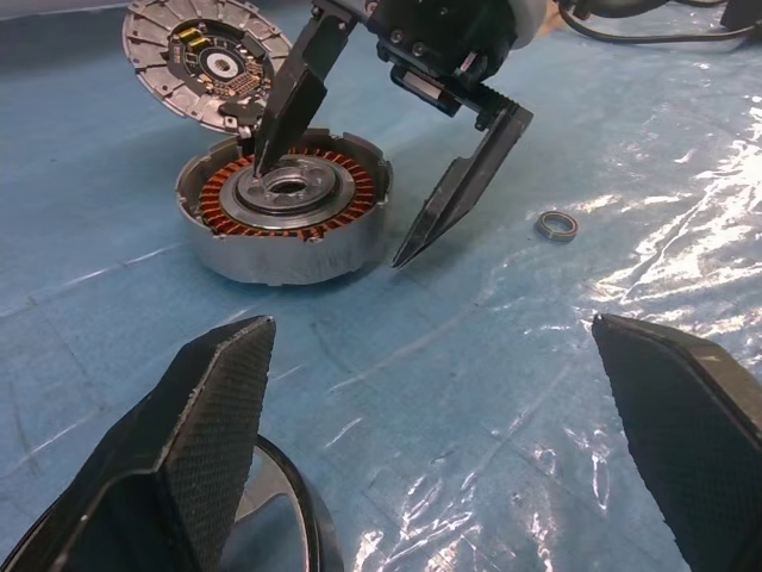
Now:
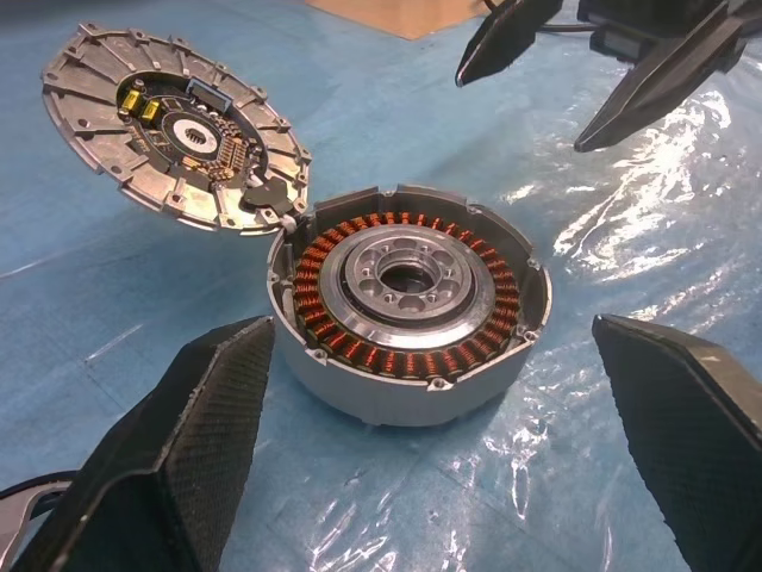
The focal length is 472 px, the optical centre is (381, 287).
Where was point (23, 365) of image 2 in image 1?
[147, 338]
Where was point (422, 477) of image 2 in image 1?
[504, 461]
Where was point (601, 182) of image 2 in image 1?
[683, 193]
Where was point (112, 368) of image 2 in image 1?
hidden
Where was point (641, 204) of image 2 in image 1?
[727, 215]
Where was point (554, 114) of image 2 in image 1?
[633, 126]
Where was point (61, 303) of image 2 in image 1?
[177, 287]
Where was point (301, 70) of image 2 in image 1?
[383, 83]
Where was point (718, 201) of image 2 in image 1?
out of view
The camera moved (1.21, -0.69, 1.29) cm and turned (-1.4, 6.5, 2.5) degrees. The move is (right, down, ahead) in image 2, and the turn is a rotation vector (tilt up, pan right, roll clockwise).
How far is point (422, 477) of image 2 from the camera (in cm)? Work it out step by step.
Match in image 1: (504, 461)
Lens distortion: small
Without the rotation = (504, 461) rotated by (1.4, -6.5, -2.5) degrees = (454, 440)
Disparity in y = 440 - 477 = -37 px
Pixels from centre = 440 - 287 = 153 px
Depth = (focal length × move down - pixels from centre × move ahead) / disparity = (472 × (-0.69) - 153 × 1.29) / (-37) = (-325.68 - 197.37) / (-37) = -523.05 / (-37) = 14.1 cm
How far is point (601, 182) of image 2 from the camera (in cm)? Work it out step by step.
Match in image 1: (683, 193)
Lens distortion: small
Without the rotation = (683, 193) rotated by (1.4, -6.5, -2.5) degrees = (609, 176)
Disparity in x = 609 - 601 = 8 px, too small to triangulate
Estimated depth ≈ 26.9 cm
